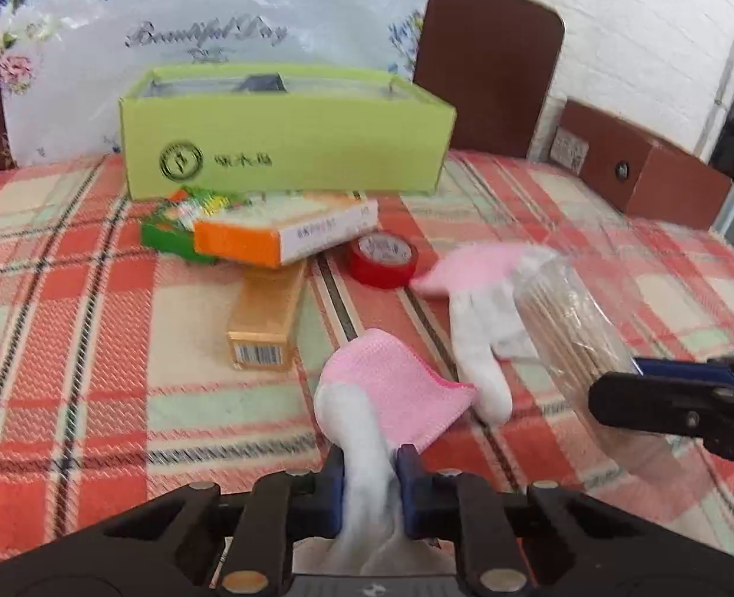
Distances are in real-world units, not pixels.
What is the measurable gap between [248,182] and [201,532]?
317 millimetres

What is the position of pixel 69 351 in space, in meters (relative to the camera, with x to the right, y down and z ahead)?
(-0.165, 0.024, 0.202)

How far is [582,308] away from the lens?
15.2 centimetres

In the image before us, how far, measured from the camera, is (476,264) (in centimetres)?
27.1

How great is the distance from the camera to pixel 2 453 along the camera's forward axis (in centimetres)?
14.4

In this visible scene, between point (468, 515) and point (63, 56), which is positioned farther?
point (63, 56)

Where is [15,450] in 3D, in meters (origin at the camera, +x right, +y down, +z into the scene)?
(-0.167, 0.065, 0.148)

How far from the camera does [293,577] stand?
0.06 metres

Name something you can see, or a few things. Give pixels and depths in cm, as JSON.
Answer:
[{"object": "open lime-green box", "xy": [285, 131], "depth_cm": 32.9}, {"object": "gold carton", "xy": [265, 326], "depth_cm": 20.9}, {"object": "orange box", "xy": [285, 232], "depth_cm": 22.6}, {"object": "plaid tablecloth", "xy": [55, 332], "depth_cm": 21.0}, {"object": "green packet", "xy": [173, 232], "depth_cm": 27.0}, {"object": "red tape roll", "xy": [384, 258], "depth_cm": 28.4}]

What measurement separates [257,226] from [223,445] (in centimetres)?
11.4

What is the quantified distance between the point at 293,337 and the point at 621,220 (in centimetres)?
46.7

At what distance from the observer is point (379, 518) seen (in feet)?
0.38

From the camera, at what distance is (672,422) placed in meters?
0.11

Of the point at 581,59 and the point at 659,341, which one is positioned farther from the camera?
the point at 581,59

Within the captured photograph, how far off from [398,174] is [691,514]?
1.152 feet

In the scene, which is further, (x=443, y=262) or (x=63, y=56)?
(x=63, y=56)

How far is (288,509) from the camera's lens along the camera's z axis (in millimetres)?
82

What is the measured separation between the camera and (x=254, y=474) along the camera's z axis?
0.17 metres
